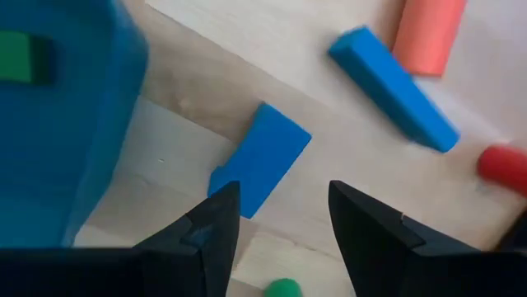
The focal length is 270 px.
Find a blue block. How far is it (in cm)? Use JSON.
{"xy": [259, 161], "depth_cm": 14.6}
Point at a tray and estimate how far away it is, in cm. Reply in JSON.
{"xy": [58, 124], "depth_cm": 15.7}
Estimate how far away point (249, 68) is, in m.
0.161
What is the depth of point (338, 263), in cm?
20.6
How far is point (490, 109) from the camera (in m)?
0.186
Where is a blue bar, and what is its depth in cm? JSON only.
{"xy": [395, 78], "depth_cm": 14.4}
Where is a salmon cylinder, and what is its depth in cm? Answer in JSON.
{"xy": [428, 34], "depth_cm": 14.3}
